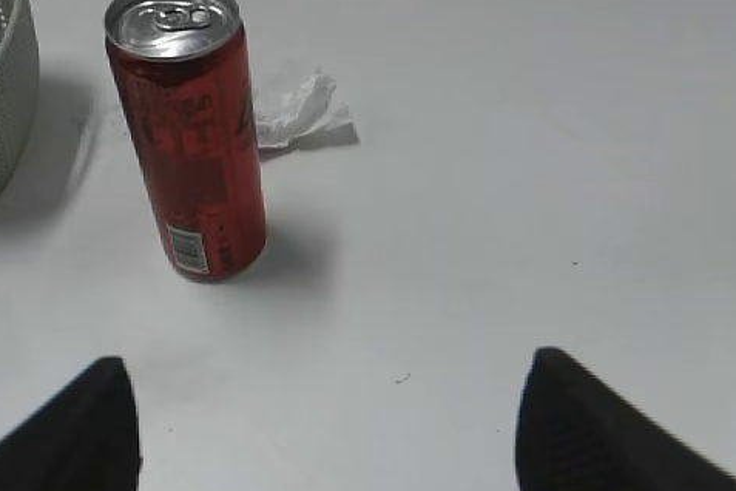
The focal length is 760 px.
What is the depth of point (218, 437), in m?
0.344
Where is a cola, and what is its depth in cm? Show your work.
Position in the image: (190, 128)
Edges: (132, 144), (254, 114)
Size in pixels = √((254 − 132)² + (144 − 114)²) = 126 px
Real size ≈ 5.4 cm
Depth = focal length × real size / size in pixels = 760 × 5.4 / 126 = 32.6 cm
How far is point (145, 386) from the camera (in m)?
0.360
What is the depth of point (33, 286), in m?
0.396
